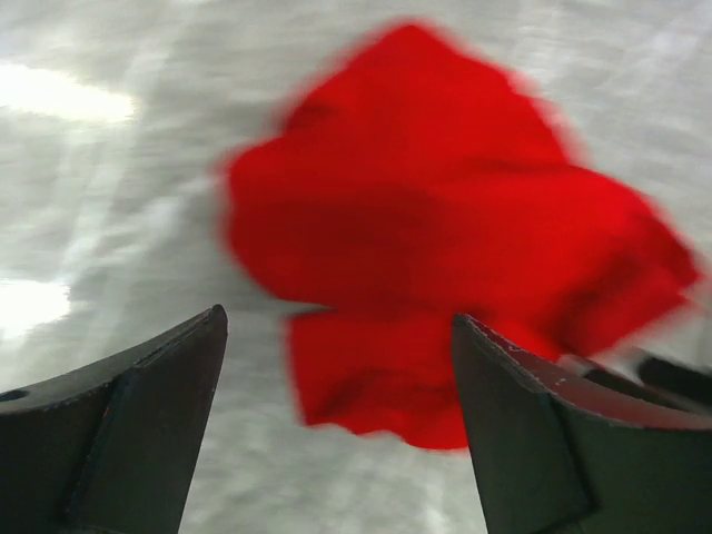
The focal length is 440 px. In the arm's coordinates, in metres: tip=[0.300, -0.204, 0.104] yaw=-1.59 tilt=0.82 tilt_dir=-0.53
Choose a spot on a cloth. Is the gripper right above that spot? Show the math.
Cloth: at (416, 194)
Going straight down, the gripper lands at: (267, 276)
Error right in the picture ~ 0.076 m
Error up in the picture ~ 0.041 m
Picture right, in the arm's axes = (cos(yaw), sin(yaw)) = (cos(-1.59), sin(-1.59)) = (-0.019, -1.000)
Picture up, in the arm's axes = (-sin(yaw), cos(yaw)) = (1.000, -0.019)
Move = error right * picture right + error up * picture up = 0.076 * (-0.019, -1.000) + 0.041 * (1.000, -0.019) = (0.040, -0.077) m
New position = tip + move = (0.300, -0.204) + (0.040, -0.077) = (0.340, -0.281) m
Length of the move = sqrt(0.040**2 + (-0.077)**2) = 0.087 m
Lined up (within 0.02 m)? 0.087 >= 0.02, so no
